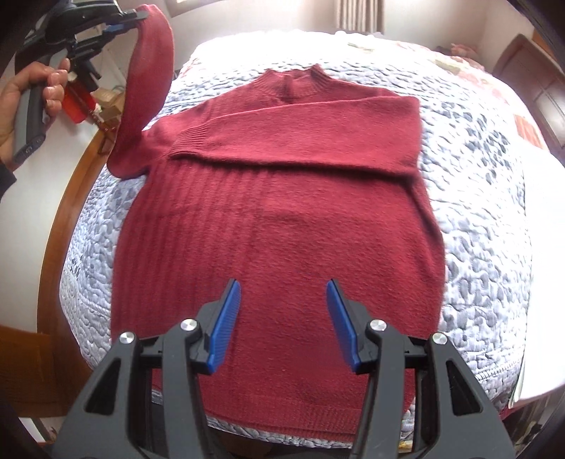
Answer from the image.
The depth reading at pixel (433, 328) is 18.7 centimetres.
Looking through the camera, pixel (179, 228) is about 28.7 centimetres away.
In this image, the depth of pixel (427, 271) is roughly 21.1 centimetres.
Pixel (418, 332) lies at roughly 19.0 centimetres from the camera.
